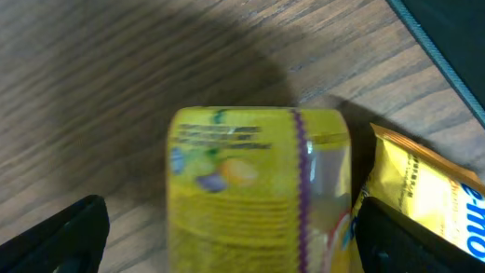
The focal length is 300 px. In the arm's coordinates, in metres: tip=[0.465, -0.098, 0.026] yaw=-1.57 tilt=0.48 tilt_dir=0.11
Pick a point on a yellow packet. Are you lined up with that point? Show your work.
Yellow packet: at (437, 192)
Spot straight below the gripper: (226, 212)
Gap right in the picture ≈ 0.064 m
Gap up in the picture ≈ 0.008 m
Picture right, in the arm's axes = (cos(yaw), sin(yaw)) = (cos(-1.57), sin(-1.57)) = (0.001, -1.000)
Picture up, in the arm's axes = (-sin(yaw), cos(yaw)) = (1.000, 0.001)
Move = gap right · picture right + gap up · picture up = 0.064 · (0.001, -1.000) + 0.008 · (1.000, 0.001) = (0.008, -0.064) m
New position = tip + move = (0.465, -0.098) + (0.008, -0.064) = (0.473, -0.162) m
Distance to move = √(0.008² + (-0.064)²) = 0.064 m
Lined up (within 0.02 m)? 0.064 ≥ 0.02, so no
